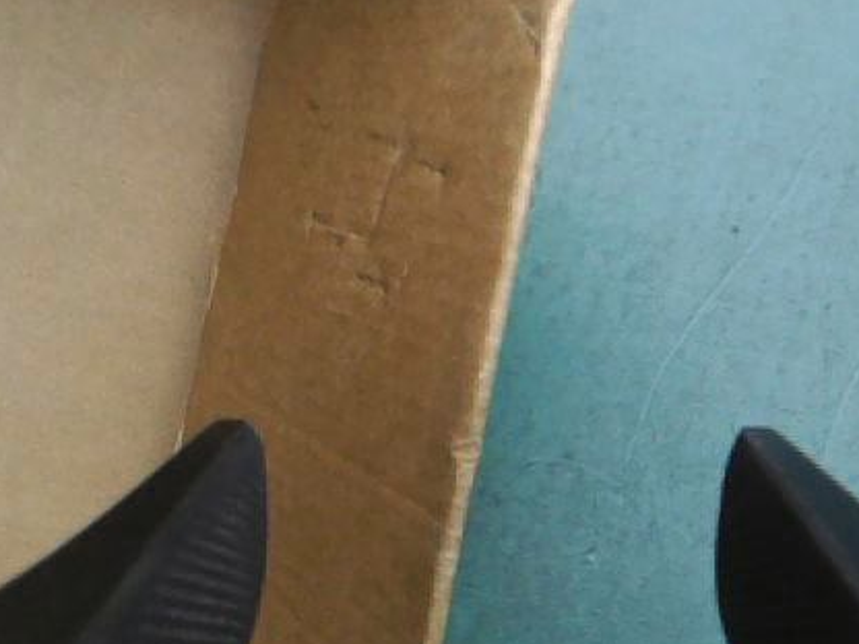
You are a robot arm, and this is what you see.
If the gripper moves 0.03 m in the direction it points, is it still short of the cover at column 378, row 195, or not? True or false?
true

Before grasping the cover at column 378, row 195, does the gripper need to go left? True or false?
true

